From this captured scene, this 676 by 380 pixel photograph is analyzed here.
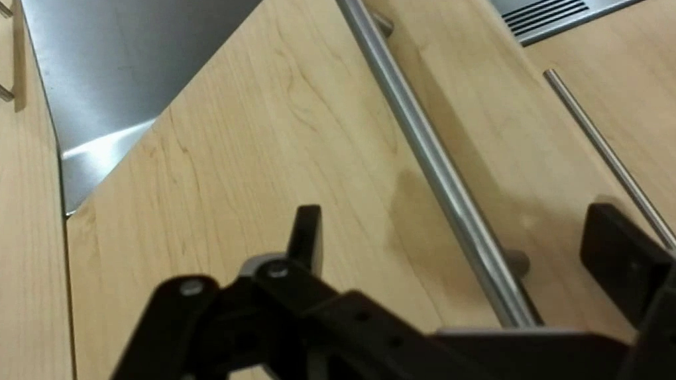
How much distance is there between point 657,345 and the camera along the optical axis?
8.1 cm

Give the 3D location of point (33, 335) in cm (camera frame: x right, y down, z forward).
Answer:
(-23.4, 11.2, 39.1)

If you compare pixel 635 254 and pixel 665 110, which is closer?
pixel 635 254

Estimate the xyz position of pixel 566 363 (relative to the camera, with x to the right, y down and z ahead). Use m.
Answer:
(0.041, 0.032, 0.087)

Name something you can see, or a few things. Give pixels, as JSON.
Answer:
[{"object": "door", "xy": [235, 157]}, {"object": "handle", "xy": [427, 143]}]

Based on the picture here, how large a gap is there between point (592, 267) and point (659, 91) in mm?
323

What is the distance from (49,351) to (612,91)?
1.628ft

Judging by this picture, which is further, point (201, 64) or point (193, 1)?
point (201, 64)

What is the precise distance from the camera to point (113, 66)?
41.9cm

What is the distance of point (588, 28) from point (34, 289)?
0.53 metres

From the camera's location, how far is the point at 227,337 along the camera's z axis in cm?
11.4

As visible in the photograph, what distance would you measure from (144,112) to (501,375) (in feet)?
1.41

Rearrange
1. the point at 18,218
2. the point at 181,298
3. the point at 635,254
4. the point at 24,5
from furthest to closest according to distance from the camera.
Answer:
1. the point at 18,218
2. the point at 24,5
3. the point at 635,254
4. the point at 181,298

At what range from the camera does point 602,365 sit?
8.6 centimetres

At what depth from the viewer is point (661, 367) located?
74 mm

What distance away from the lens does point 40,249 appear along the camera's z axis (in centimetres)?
42.5

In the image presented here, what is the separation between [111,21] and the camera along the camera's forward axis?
398mm

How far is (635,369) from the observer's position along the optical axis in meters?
0.07
